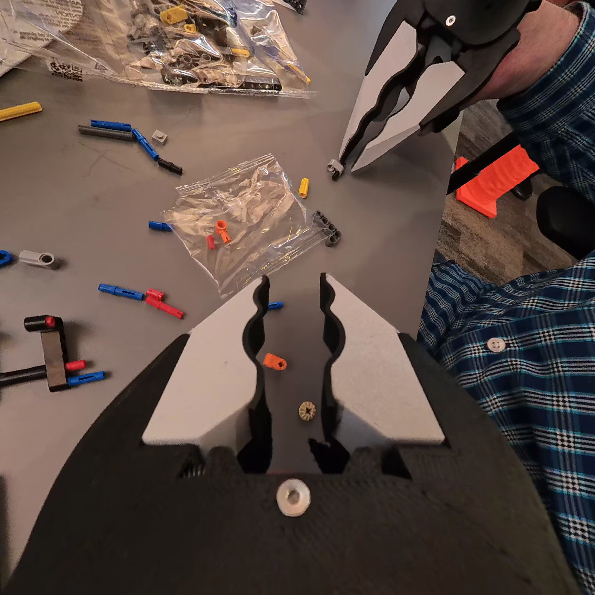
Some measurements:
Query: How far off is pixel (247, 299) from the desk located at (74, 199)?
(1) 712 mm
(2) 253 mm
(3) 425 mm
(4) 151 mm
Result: 4
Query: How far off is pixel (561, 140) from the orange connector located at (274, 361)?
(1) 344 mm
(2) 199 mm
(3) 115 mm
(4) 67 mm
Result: 1
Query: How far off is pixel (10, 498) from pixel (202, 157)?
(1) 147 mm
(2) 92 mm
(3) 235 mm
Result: 3
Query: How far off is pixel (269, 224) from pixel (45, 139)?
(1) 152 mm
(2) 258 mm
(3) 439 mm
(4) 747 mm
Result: 1
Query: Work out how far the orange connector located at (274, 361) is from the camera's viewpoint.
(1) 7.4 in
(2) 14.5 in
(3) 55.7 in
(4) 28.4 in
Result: 1
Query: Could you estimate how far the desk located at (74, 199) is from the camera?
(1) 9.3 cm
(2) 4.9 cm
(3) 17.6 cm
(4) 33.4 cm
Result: 3
